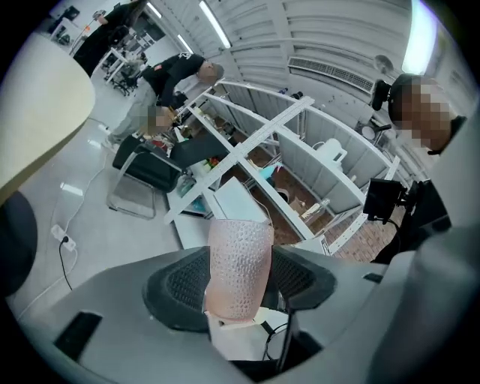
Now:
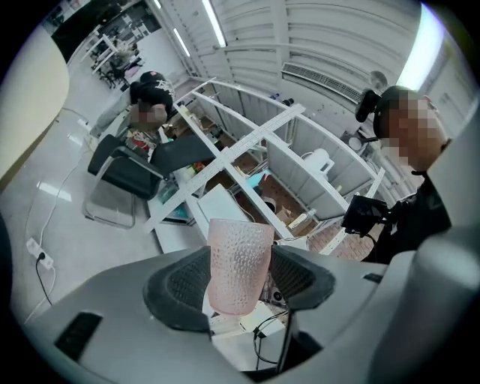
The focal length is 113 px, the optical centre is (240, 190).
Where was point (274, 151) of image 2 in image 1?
[286, 144]
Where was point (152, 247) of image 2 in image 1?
[171, 238]
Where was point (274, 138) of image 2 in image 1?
[284, 131]
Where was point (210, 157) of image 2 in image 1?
[224, 152]
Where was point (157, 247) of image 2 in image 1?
[176, 238]
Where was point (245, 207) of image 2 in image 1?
[260, 199]
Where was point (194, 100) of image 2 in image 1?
[207, 102]
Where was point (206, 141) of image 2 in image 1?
[220, 138]
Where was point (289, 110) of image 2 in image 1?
[298, 103]
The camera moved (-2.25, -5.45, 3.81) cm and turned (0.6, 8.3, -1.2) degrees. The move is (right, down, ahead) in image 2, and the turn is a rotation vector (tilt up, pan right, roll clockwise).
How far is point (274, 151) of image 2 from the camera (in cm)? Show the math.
Match in image 1: (286, 144)
Lens distortion: small
Without the rotation = (286, 144) rotated by (-0.6, -8.3, 1.2) degrees = (269, 148)
Parallax in x = 269 − 274 = -5 px, too small to triangulate
Depth ≈ 98.1 cm
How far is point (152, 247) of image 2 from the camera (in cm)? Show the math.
Match in image 1: (171, 238)
Lens distortion: too large to triangulate
Depth ≈ 82.0 cm
